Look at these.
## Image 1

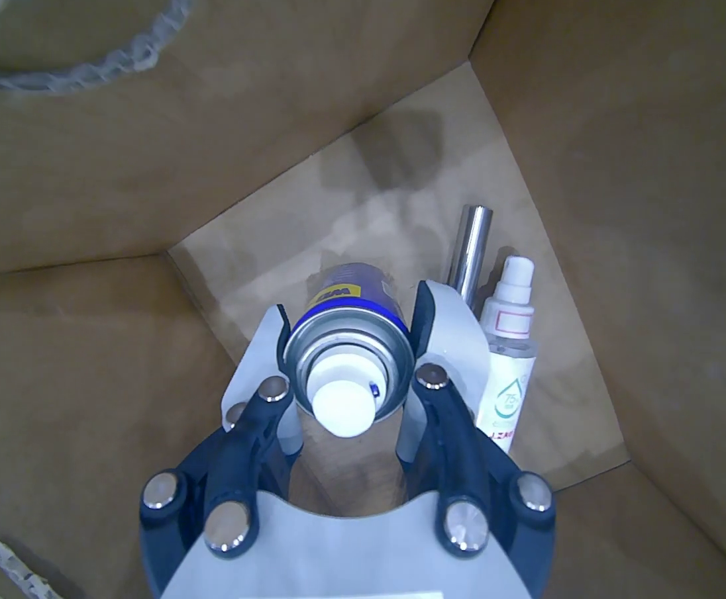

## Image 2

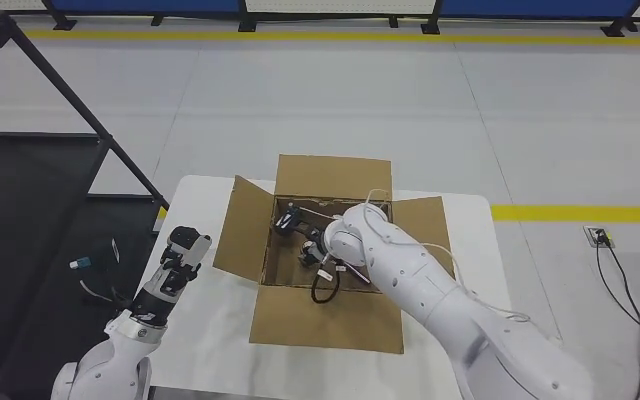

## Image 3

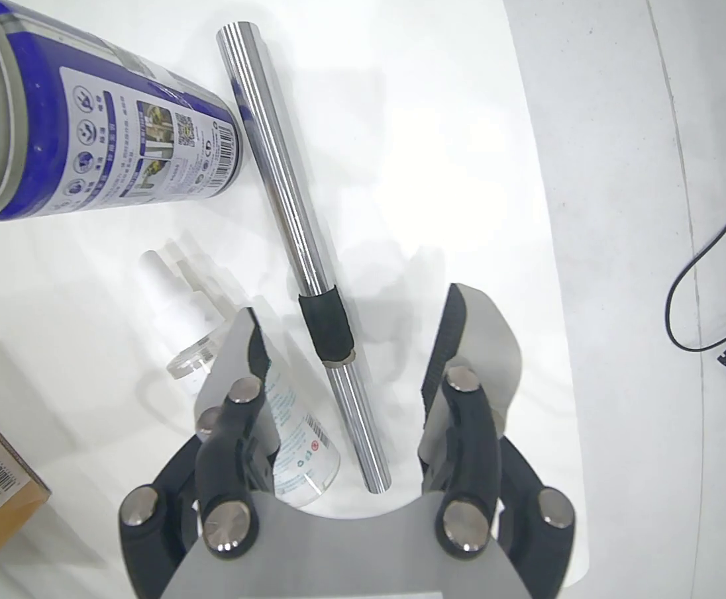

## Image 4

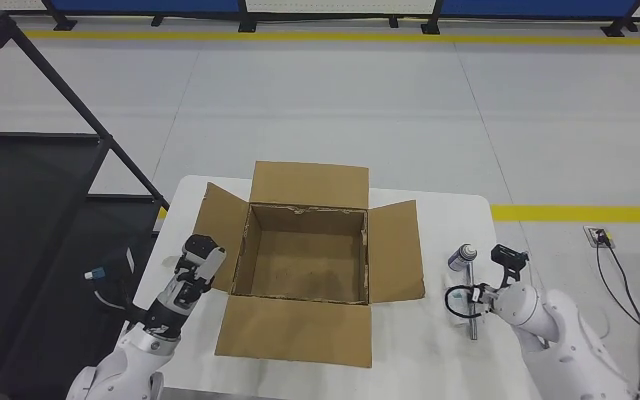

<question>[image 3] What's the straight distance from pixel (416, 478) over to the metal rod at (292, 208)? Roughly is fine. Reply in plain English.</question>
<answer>They're about 17 cm apart.</answer>
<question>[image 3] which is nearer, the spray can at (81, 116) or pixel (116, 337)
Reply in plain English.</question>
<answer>Closer: the spray can at (81, 116)</answer>
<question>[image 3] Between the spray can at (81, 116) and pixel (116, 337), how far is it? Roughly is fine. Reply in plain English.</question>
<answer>Looks like 15 cm.</answer>
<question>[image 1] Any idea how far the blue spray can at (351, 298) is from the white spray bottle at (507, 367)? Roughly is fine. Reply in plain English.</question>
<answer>12 cm or so.</answer>
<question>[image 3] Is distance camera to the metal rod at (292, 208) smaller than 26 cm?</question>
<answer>yep</answer>
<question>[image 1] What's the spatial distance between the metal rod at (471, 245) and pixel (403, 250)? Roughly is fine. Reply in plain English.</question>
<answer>They're about 4 cm apart.</answer>
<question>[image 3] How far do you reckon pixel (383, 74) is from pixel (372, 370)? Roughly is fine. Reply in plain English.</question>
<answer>Estimated: 14 cm.</answer>
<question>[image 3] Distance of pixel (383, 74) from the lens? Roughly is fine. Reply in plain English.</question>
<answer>It's roughly 12 cm from the lens.</answer>
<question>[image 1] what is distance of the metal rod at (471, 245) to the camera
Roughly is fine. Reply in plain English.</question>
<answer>Looks like 18 cm.</answer>
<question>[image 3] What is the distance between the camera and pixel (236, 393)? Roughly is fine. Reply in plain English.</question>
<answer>It's about 8 cm away.</answer>
